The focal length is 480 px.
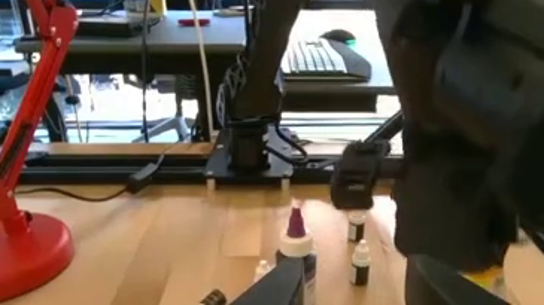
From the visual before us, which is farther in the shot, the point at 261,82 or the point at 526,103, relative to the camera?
the point at 261,82

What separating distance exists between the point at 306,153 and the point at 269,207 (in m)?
0.16

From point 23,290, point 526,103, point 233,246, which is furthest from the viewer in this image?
point 233,246

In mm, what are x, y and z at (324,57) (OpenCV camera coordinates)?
(149, -267, 1388)

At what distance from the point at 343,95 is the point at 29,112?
883 mm

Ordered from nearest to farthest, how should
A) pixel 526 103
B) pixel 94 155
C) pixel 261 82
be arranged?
pixel 526 103 → pixel 261 82 → pixel 94 155

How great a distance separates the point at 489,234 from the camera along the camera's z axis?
9.52 inches

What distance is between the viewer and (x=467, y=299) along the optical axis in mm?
79

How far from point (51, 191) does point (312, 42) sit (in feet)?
3.35

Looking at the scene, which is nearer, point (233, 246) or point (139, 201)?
point (233, 246)

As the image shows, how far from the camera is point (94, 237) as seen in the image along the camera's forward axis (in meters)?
0.59

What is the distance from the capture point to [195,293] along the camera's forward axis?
0.48 meters

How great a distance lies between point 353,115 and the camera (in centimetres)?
132.7

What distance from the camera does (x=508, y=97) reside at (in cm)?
18.4

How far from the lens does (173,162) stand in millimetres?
782

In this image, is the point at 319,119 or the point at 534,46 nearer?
the point at 534,46

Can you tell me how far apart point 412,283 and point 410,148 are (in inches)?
7.76

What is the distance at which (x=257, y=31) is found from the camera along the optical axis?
555mm

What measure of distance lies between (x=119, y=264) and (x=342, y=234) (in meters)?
0.26

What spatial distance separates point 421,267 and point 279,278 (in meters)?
0.03

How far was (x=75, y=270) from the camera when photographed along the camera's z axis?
0.53 meters

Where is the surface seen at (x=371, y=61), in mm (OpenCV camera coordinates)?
(291, -261, 1412)

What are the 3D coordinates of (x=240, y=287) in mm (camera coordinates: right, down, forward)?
(-32, 139, 485)
